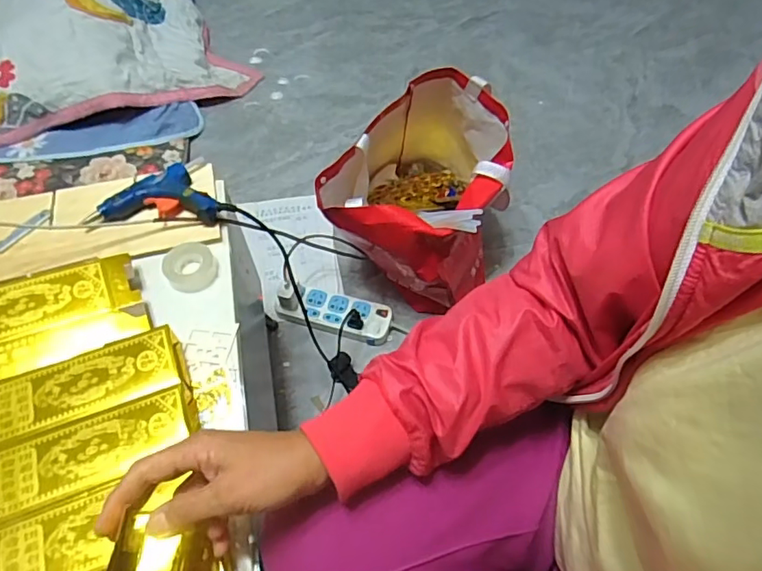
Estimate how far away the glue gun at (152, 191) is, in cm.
63.4
